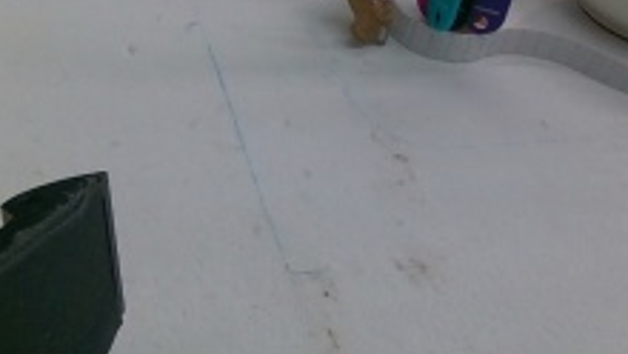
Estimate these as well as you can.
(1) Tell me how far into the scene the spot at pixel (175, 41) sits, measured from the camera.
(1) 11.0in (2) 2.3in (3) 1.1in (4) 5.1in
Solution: (1) 11.0in
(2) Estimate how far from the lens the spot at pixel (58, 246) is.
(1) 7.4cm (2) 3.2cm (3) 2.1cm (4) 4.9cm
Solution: (1) 7.4cm
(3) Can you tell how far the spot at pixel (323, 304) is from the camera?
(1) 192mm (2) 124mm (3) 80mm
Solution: (1) 192mm
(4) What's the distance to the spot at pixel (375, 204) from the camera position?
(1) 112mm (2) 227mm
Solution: (2) 227mm
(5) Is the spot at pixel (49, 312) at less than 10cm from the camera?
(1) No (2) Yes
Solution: (2) Yes
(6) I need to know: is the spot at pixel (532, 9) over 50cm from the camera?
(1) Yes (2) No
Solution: (2) No
